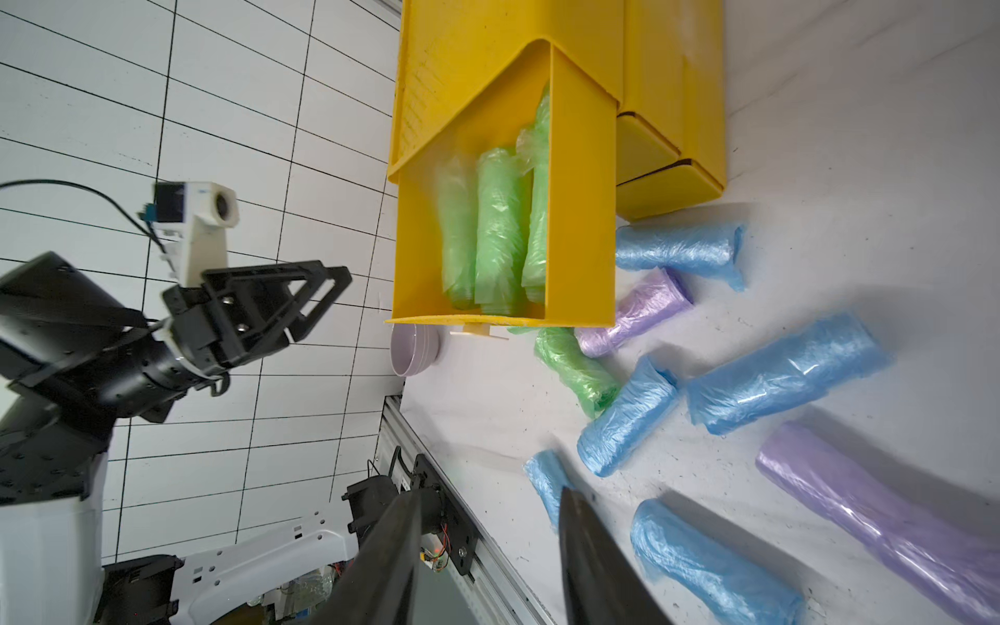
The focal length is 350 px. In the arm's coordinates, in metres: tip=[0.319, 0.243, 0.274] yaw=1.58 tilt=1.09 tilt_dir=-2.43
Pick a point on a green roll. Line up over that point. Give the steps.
Green roll: pixel (581, 372)
Spot straight below the gripper: (760, 460)
Error right in the image ~ -0.133 m
Error up in the image ~ 0.066 m
Image right, in the arm's axes = (cos(yaw), sin(yaw)) = (cos(1.58), sin(1.58)) = (-0.009, 1.000)
Image up, in the arm's axes = (-sin(yaw), cos(yaw)) = (-1.000, -0.009)
Move = error right * image right + error up * image up = -0.133 * (-0.009, 1.000) + 0.066 * (-1.000, -0.009) = (-0.065, -0.134) m
New position = tip + move = (0.319, 0.243) + (-0.065, -0.134) = (0.254, 0.109) m
Length of the move = sqrt((-0.065)**2 + (-0.134)**2) = 0.149 m
Lined up already (within 0.02 m)? 0.149 >= 0.02, so no
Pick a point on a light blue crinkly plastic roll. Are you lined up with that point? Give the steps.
Light blue crinkly plastic roll: pixel (789, 374)
Spot straight below the gripper: (760, 460)
Error right in the image ~ 0.026 m
Error up in the image ~ 0.050 m
Image right, in the arm's axes = (cos(yaw), sin(yaw)) = (cos(1.58), sin(1.58)) = (-0.009, 1.000)
Image up, in the arm's axes = (-sin(yaw), cos(yaw)) = (-1.000, -0.009)
Move = error right * image right + error up * image up = 0.026 * (-0.009, 1.000) + 0.050 * (-1.000, -0.009) = (-0.050, 0.026) m
New position = tip + move = (0.319, 0.243) + (-0.050, 0.026) = (0.269, 0.269) m
Length of the move = sqrt((-0.050)**2 + 0.026**2) = 0.056 m
Lined up (within 0.02 m)? 0.056 >= 0.02, so no
